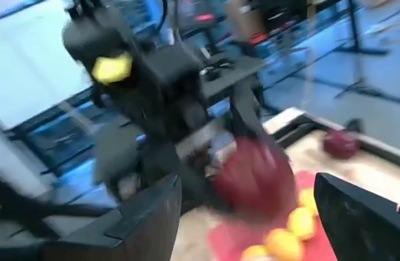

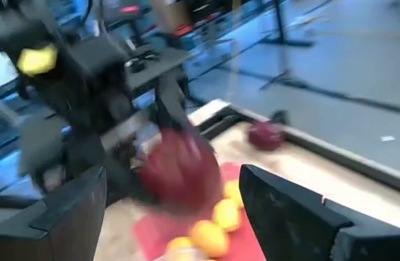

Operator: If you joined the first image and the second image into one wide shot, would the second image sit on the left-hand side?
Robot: No
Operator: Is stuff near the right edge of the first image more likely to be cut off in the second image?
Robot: No
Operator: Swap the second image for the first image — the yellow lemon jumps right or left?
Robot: Right
